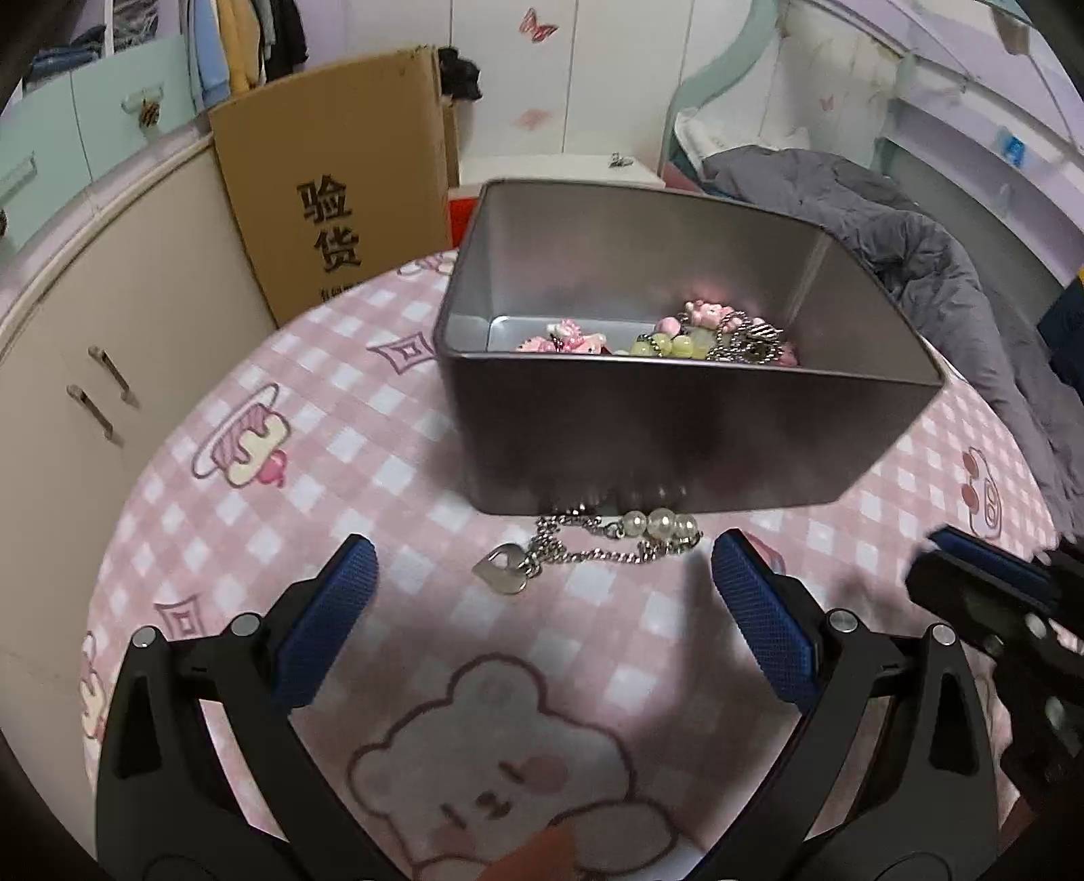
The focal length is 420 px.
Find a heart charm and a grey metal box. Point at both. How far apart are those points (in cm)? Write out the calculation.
Heart charm: pixel (508, 576), depth ≈ 11.6 cm
Grey metal box: pixel (685, 434), depth ≈ 9.5 cm
Gap in the image plane ≈ 6.1 cm
Depth gap = 11.6 - 9.5 = 2.1 cm
Distance = sqrt(gap in the image plane^2 + depth gap^2) = sqrt(6.1^2 + 2.1^2) = 6.5 cm
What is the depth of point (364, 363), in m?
0.166
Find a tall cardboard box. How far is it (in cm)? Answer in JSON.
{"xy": [339, 197], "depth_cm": 65.7}
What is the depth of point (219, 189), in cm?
55.0
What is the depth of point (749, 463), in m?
0.106
